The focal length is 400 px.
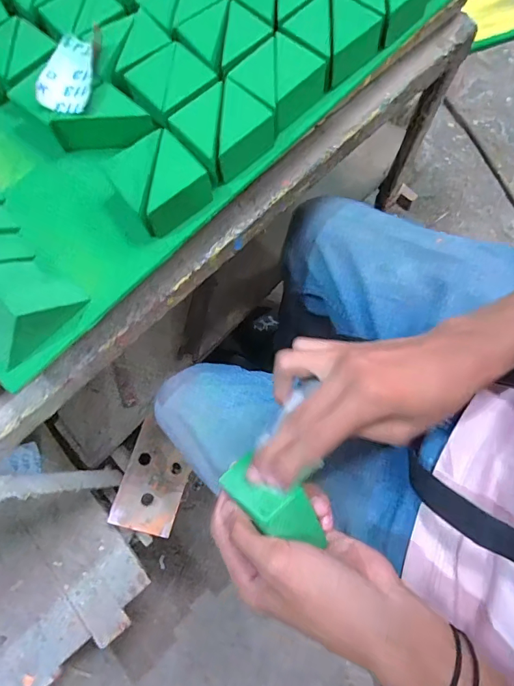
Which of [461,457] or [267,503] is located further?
[461,457]

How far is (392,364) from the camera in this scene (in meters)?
0.240

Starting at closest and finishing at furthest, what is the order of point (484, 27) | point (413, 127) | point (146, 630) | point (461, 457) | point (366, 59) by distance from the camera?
point (461, 457) → point (366, 59) → point (413, 127) → point (484, 27) → point (146, 630)

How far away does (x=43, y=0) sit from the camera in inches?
14.77

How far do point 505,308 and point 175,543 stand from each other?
0.814 meters

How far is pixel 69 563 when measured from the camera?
0.577 meters

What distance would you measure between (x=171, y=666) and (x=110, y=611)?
1.067 feet

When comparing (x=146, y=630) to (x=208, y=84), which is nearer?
(x=208, y=84)

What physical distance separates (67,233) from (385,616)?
13.51 inches

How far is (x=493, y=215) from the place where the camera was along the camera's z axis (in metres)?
1.044

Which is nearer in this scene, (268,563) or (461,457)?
(268,563)

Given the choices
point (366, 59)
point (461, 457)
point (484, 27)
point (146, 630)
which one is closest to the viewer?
point (461, 457)

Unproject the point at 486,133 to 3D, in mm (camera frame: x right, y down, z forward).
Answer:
(643, -587, 1124)

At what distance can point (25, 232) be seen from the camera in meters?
0.329

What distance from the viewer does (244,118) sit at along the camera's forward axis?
0.310m

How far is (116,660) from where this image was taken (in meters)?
0.783

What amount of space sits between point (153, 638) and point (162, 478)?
1.368 feet

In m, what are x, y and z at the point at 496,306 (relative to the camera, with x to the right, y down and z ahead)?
(0.165, -0.025, 0.276)

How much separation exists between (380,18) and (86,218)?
291mm

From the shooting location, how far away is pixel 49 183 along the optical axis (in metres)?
0.346

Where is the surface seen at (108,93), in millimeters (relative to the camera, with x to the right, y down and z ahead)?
(-121, -204, 329)

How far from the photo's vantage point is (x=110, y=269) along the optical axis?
313mm

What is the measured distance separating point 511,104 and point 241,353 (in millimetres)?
1062
